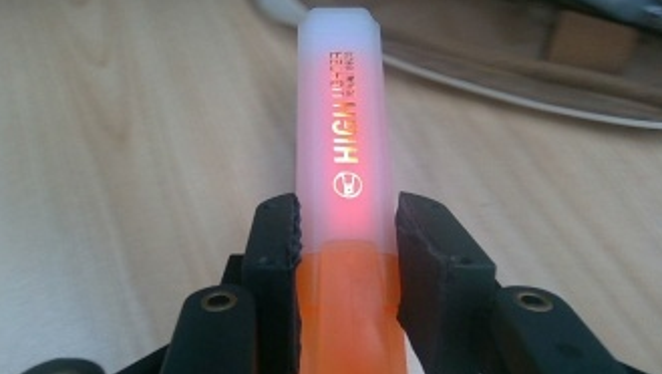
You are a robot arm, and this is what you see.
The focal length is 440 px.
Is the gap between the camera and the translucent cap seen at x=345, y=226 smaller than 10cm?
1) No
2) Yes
2)

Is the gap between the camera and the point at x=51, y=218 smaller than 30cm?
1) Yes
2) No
1)

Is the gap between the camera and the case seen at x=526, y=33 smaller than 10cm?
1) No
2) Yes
1)

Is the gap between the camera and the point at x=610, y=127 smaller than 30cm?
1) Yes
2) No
1)

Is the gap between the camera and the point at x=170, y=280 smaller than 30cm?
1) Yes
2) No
1)

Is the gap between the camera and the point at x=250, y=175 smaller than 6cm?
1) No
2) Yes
1)

